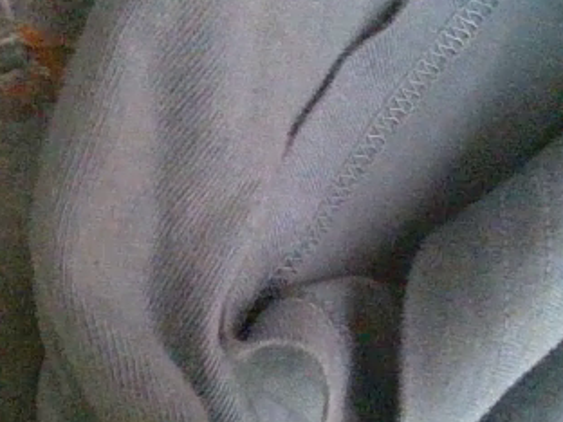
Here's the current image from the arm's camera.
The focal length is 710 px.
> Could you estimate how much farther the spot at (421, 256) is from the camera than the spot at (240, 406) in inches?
Approx. 1.2 in
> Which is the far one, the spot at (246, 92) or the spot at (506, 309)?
The spot at (506, 309)
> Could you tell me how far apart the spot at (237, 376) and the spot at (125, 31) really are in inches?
Approx. 1.8 in
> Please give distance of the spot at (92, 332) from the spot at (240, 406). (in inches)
Approx. 1.0 in
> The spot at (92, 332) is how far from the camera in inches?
Approx. 2.9 in
